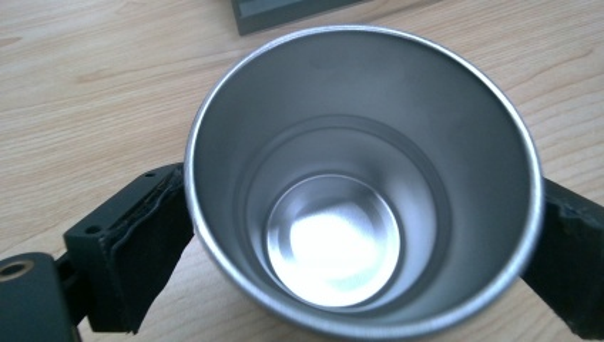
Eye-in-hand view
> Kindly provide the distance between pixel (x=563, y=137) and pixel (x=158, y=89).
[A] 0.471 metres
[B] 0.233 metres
B
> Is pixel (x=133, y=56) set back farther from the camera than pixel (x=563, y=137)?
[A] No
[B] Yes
B
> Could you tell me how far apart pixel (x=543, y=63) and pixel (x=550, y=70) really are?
0.006 metres
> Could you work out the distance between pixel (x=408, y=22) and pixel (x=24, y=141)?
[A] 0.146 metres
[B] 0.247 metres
B
